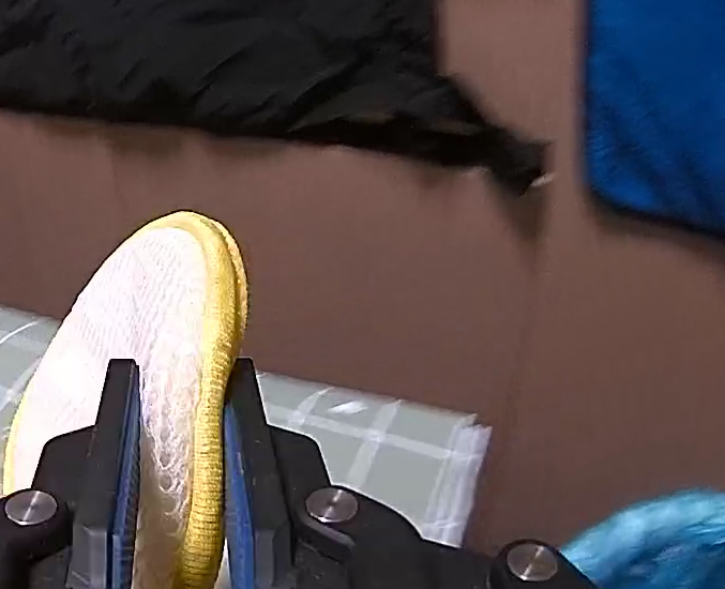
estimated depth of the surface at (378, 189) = 0.53 meters
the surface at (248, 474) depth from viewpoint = 0.08 meters
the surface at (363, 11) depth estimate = 0.45 meters
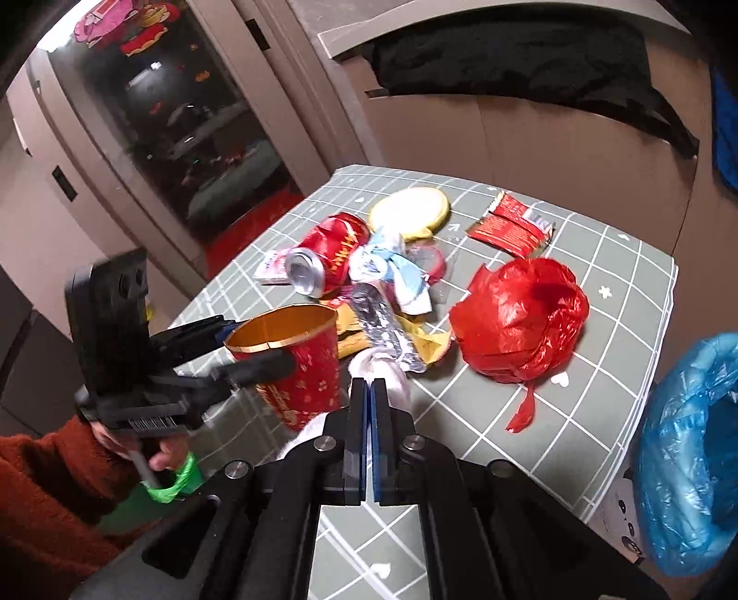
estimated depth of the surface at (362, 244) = 0.32 meters
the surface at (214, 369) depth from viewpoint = 0.14 meters
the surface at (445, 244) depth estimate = 0.31 meters
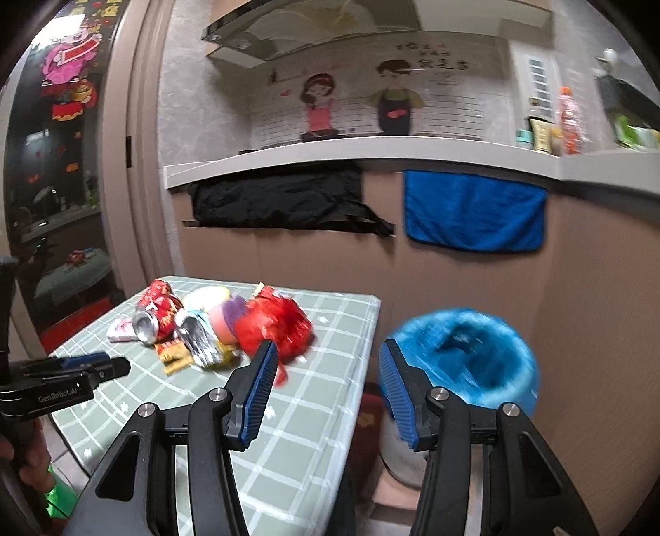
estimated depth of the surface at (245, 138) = 1.25 meters
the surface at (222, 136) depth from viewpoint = 1.10 meters
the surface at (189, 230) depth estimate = 0.94 meters
